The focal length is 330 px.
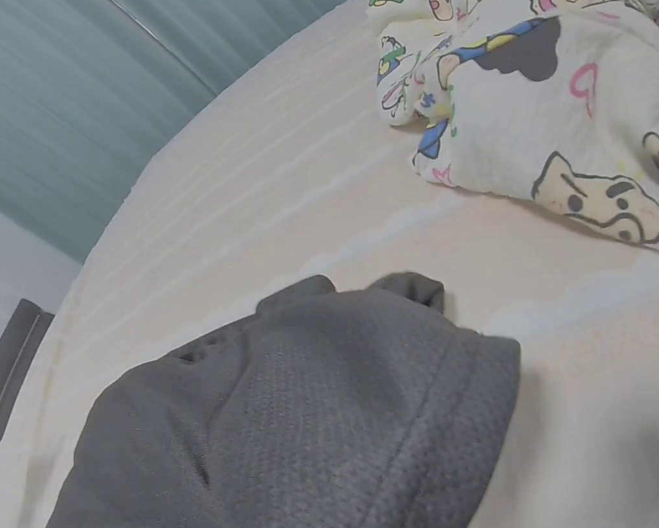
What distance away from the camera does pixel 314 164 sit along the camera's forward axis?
0.281 metres

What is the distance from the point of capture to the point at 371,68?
1.185 ft

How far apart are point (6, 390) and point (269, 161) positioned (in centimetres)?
218.0

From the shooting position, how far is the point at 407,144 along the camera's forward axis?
22.3 centimetres

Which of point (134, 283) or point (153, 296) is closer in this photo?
point (153, 296)

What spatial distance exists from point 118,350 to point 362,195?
0.933 feet

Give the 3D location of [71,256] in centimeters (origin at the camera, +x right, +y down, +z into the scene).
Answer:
(-188.5, -15.4, 206.3)

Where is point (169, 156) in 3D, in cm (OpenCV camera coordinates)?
(-46.1, -34.1, 94.0)

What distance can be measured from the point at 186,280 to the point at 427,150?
0.747 feet

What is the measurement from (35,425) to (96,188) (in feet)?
5.925

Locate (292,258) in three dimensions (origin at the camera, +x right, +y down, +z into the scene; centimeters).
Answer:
(-2.3, -0.4, 21.3)

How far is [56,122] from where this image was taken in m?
1.425

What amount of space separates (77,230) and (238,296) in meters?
2.354

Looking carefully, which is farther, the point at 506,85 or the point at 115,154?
the point at 115,154

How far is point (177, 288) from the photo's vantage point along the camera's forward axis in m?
0.293

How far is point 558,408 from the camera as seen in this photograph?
0.086 metres

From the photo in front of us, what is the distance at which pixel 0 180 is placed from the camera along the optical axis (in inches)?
60.91

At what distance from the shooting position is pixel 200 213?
0.386 m

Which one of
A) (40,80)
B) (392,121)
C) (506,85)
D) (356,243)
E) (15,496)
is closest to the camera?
(506,85)

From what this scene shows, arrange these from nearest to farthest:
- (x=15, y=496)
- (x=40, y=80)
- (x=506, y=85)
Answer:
(x=506, y=85) → (x=15, y=496) → (x=40, y=80)

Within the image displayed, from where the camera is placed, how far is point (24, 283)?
5.500ft

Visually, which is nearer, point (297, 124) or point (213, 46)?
point (297, 124)

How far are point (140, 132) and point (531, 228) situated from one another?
6.211 feet
